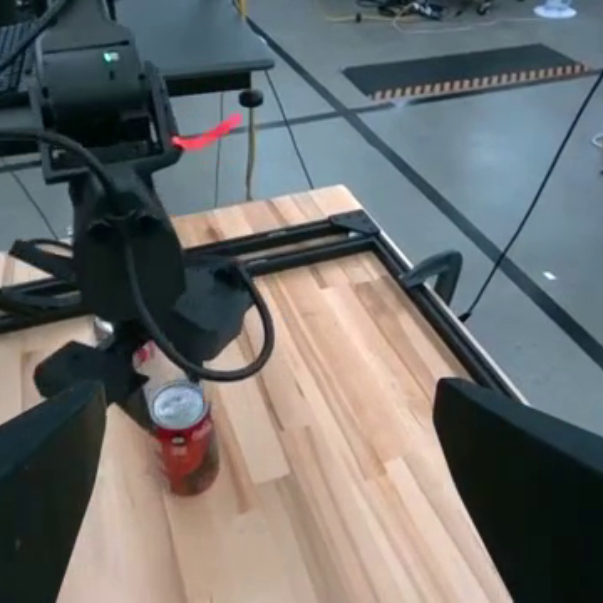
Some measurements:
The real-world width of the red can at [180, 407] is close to 53 mm.
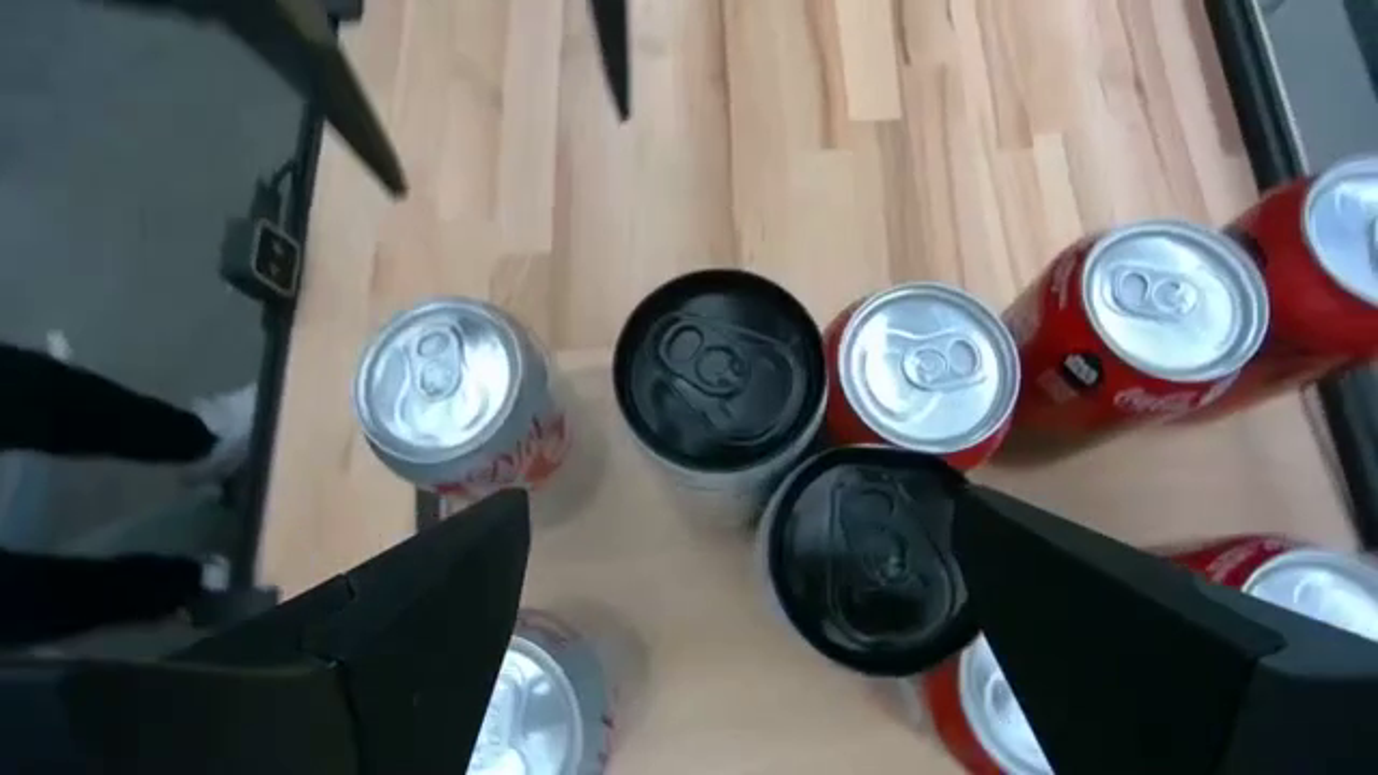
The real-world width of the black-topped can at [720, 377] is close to 57 mm.
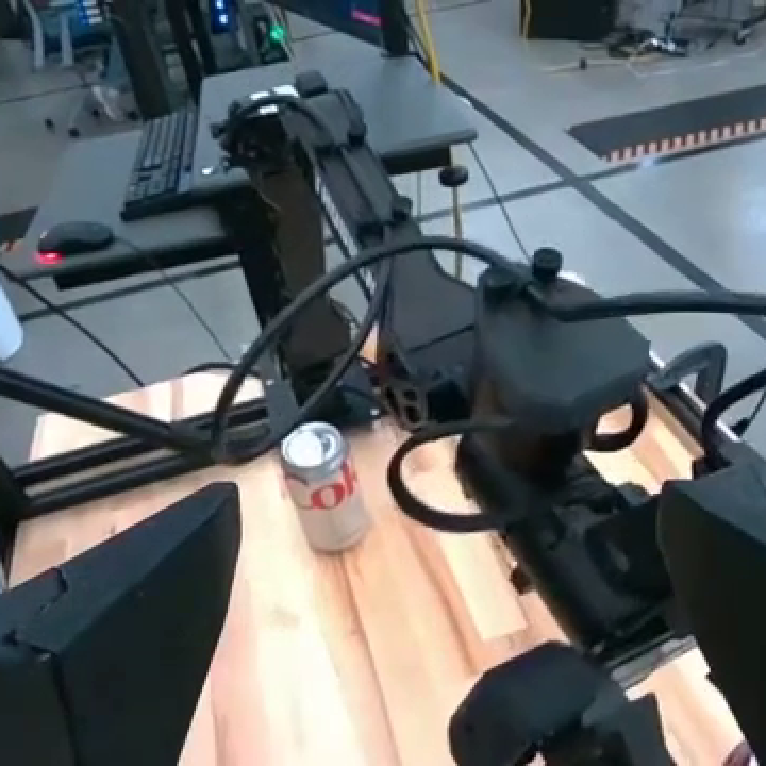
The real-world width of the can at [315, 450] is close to 61 mm.
